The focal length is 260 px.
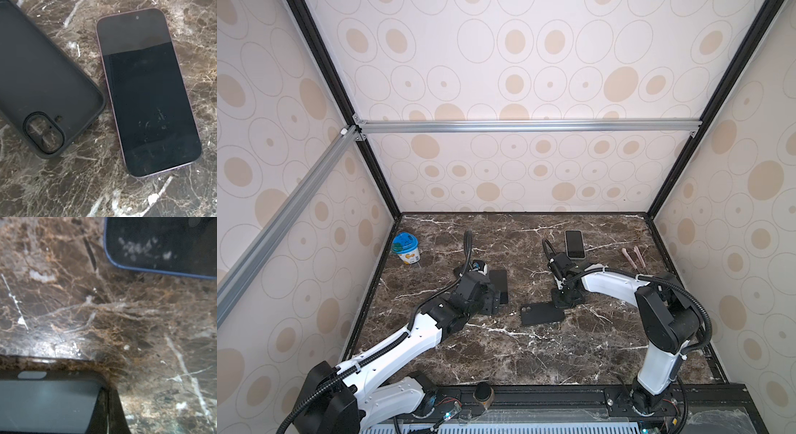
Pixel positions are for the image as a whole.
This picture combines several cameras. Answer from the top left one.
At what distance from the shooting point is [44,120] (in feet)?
0.785

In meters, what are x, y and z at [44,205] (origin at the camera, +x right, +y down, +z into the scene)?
(-0.049, 0.073, 0.224)

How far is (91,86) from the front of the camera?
242 millimetres

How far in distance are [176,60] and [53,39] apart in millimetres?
122

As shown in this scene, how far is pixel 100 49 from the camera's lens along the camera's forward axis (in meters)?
0.246

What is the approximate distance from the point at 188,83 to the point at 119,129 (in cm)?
8.1

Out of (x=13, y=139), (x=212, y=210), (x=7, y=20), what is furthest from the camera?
(x=7, y=20)

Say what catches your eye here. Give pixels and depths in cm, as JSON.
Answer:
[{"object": "pink-edged phone", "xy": [149, 93], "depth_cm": 23.3}, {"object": "empty black phone case", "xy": [22, 77], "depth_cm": 24.8}]

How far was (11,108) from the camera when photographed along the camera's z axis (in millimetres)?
242

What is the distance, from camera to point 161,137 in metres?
0.225

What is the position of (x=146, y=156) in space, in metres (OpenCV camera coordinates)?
(0.035, 0.038, 0.222)

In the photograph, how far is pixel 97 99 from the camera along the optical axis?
0.785 feet

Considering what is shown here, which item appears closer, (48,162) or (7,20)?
(48,162)

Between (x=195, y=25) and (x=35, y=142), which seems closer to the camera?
(x=35, y=142)

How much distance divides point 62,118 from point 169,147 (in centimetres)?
9.8

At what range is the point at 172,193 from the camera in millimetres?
221

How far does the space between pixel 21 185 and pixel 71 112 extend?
68 millimetres

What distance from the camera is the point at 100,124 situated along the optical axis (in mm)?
238
